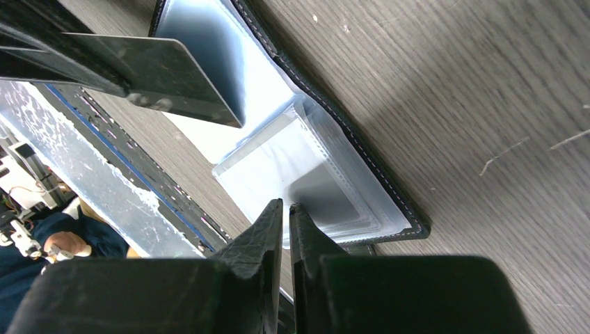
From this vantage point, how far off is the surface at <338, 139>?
119 millimeters
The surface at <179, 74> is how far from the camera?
128 millimeters
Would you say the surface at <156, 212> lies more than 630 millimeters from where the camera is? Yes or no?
no
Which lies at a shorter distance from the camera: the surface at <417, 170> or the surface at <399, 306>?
the surface at <399, 306>
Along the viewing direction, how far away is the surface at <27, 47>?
137 millimeters
